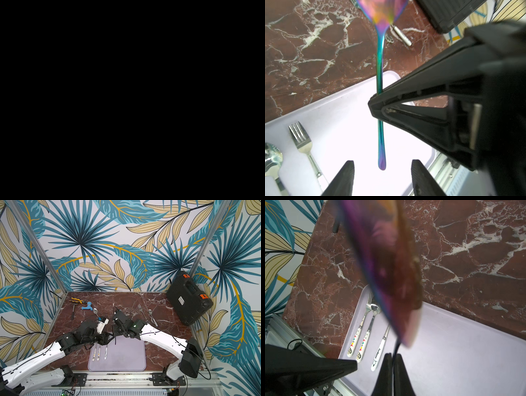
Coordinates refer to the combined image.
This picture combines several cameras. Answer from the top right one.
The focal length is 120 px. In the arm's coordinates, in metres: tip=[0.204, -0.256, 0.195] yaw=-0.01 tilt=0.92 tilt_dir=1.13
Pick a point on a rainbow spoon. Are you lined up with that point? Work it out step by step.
Rainbow spoon: pixel (380, 64)
Where the gripper would land if lowered vertically: (340, 150)
Error right in the image ~ -0.013 m (as if seen from straight overhead; perspective puts the point's pixel right of the landing spot)
Error up in the image ~ 0.071 m
Image right, in the arm's axes = (cos(yaw), sin(yaw)) = (cos(-0.01), sin(-0.01)) = (1.000, -0.010)
Image up, in the arm's axes = (-sin(yaw), cos(yaw)) = (0.010, 1.000)
Move = error right * image right + error up * image up = -0.013 * (1.000, -0.010) + 0.071 * (0.010, 1.000) = (-0.012, 0.071) m
New position = tip + move = (0.204, -0.256) + (-0.012, 0.071) = (0.192, -0.185) m
Length of the move = sqrt((-0.012)**2 + 0.071**2) = 0.072 m
Lined up (within 0.02 m)? 0.072 >= 0.02, so no
